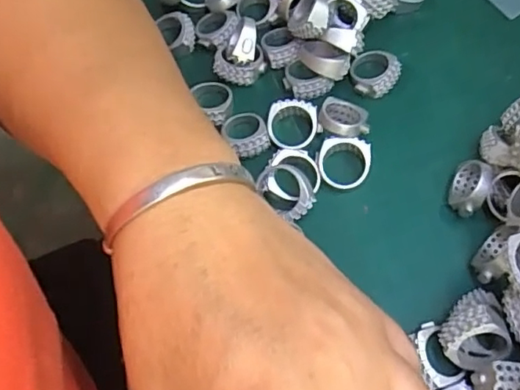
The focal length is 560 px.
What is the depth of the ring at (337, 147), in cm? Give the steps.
Edges: (316, 163), (371, 163)
Real span ≈ 2.5 cm
Span in pixels = 371 − 316 = 55 px
Depth = focal length × real span ÷ span in pixels = 560 × 2.5 ÷ 55 = 25.5 cm
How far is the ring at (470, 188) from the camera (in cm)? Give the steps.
Edges: (469, 160), (469, 216)
Real span ≈ 2.4 cm
Span in pixels = 216 − 160 = 56 px
Depth = focal length × real span ÷ span in pixels = 560 × 2.4 ÷ 56 = 24.0 cm
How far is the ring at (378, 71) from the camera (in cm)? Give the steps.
Edges: (349, 74), (401, 74)
Real span ≈ 2.5 cm
Span in pixels = 401 − 349 = 52 px
Depth = focal length × real span ÷ span in pixels = 560 × 2.5 ÷ 52 = 26.9 cm
